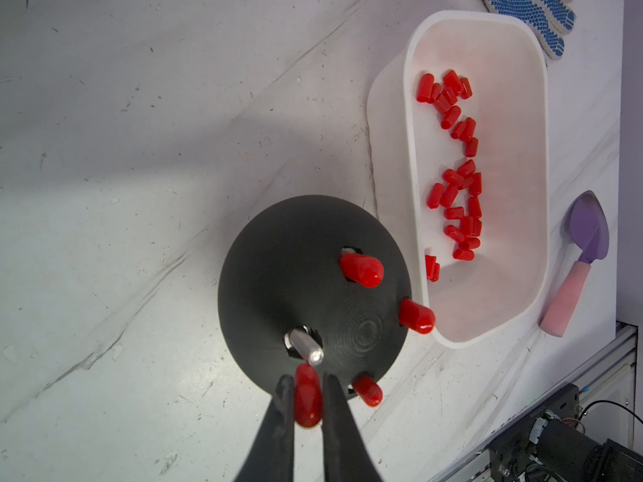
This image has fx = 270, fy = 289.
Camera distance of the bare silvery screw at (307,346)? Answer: 111 mm
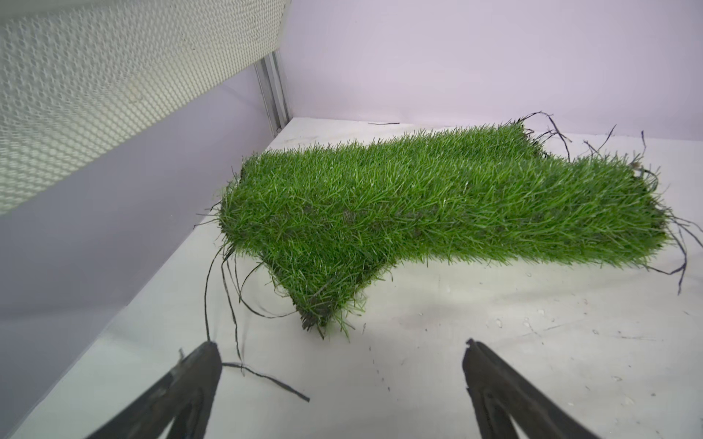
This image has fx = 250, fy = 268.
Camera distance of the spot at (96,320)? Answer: 225 mm
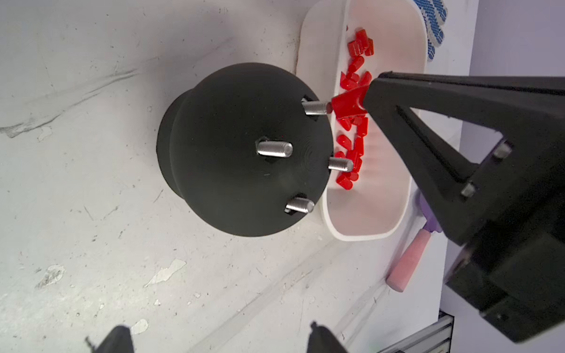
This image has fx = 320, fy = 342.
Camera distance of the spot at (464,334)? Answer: 755 mm
